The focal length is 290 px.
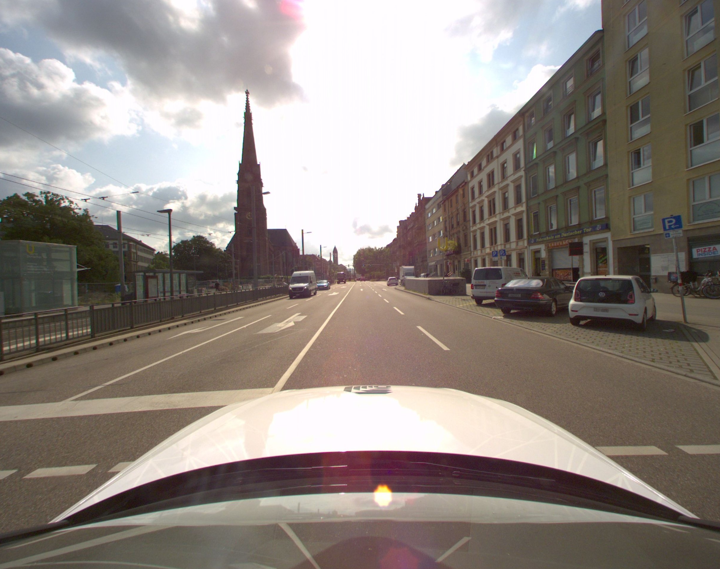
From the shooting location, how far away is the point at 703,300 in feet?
40.8

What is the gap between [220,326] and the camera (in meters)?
11.3

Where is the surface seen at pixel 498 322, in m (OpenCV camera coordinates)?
(4.60, 1.24, 9.48)

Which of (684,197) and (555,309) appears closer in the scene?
(555,309)

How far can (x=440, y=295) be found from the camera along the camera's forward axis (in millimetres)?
23032

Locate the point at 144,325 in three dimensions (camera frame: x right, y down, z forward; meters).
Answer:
(-8.03, 1.49, 10.91)

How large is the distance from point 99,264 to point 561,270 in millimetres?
84064

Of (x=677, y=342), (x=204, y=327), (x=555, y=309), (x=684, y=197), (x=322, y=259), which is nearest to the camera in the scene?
(x=677, y=342)

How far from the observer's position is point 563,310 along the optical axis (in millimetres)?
8837

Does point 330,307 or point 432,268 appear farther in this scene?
point 432,268

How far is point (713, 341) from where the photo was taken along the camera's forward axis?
20.2ft

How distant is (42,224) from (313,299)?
79300mm

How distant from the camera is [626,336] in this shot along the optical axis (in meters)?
6.87

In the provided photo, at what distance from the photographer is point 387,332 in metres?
8.16

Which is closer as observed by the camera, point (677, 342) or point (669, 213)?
point (677, 342)

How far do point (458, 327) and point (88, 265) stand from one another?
2500cm

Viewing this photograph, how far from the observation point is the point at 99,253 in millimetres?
65027

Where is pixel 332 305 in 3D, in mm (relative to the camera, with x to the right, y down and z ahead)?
(-1602, 1226, 17113)

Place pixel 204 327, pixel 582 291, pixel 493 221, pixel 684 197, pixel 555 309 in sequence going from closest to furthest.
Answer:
pixel 582 291
pixel 555 309
pixel 204 327
pixel 684 197
pixel 493 221

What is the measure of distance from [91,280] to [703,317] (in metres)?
32.2

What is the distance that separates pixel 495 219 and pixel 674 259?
20.1 m

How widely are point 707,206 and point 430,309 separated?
1385 centimetres

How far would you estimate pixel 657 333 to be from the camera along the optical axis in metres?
7.15
